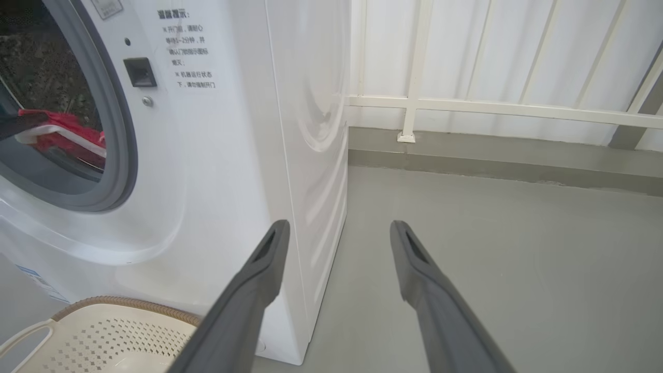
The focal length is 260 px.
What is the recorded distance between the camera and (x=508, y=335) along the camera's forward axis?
1.603 ft

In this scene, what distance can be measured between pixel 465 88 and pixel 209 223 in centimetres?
117.0

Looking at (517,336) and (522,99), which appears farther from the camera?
(522,99)

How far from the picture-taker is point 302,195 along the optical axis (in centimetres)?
32.2

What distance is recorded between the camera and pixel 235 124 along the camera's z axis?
0.608 ft

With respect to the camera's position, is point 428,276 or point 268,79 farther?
point 268,79

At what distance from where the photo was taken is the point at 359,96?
3.533 feet

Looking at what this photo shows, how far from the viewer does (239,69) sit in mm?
165

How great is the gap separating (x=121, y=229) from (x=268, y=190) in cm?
25.2

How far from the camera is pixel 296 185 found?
11.54 inches

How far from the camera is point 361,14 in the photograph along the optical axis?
3.134 feet

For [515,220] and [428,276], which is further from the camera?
[515,220]

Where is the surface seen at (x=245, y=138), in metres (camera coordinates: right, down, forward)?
(-0.063, -0.051, 0.190)

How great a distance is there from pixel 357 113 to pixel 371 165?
28.0 cm

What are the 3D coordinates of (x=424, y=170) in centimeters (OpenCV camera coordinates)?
(38.1, -14.4, 102.1)

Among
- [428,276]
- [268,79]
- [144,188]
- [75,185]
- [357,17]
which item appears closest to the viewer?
[428,276]

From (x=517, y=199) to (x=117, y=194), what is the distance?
1.068 m

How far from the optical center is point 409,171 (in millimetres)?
1034

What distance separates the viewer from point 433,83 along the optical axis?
1.069 m

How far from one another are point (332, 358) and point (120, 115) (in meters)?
0.475

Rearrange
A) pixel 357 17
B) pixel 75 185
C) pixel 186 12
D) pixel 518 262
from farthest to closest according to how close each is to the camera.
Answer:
pixel 357 17
pixel 518 262
pixel 75 185
pixel 186 12

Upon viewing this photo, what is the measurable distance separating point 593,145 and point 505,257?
88.9 cm

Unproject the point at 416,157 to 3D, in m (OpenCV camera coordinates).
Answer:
(0.341, -0.193, 1.003)
